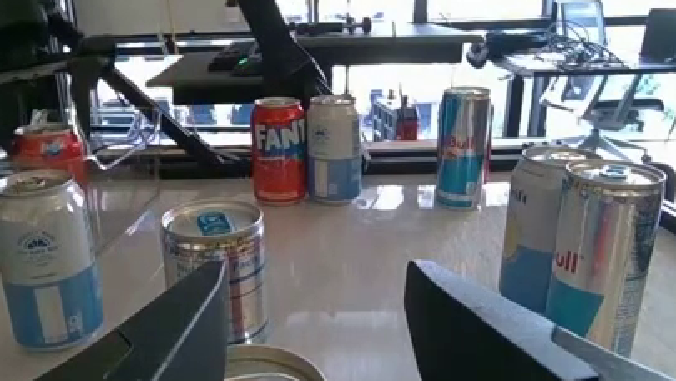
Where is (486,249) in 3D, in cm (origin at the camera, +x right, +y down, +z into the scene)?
(14.3, 5.8, 55.3)

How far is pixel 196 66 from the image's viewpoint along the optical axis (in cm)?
144.1

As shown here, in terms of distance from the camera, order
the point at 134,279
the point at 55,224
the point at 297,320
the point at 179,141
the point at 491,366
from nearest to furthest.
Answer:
the point at 491,366 < the point at 55,224 < the point at 297,320 < the point at 134,279 < the point at 179,141

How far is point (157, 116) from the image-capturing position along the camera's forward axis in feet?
2.37

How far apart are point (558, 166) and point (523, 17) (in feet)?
10.75

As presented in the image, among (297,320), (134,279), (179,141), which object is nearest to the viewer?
(297,320)

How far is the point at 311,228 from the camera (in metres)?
0.59

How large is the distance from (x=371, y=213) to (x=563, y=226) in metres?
0.30

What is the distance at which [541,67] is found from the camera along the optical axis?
2.45m

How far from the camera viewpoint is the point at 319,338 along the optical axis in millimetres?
403

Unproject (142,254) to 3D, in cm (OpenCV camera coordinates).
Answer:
(-19.6, 6.5, 52.4)

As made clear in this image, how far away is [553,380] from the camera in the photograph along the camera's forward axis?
6.4 cm

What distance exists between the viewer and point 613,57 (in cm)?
255.0

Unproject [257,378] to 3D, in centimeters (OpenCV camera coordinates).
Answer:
(-2.7, 6.1, 17.5)

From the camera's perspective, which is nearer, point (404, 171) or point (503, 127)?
point (404, 171)

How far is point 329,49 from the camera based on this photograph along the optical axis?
4.110 feet

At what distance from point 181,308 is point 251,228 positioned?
186mm

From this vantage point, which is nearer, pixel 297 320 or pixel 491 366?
pixel 491 366

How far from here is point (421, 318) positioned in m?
0.10

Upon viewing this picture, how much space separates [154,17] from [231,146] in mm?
2687

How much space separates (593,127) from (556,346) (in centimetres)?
394.5

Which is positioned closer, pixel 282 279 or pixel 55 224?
pixel 55 224

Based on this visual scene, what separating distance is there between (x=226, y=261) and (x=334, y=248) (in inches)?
11.88
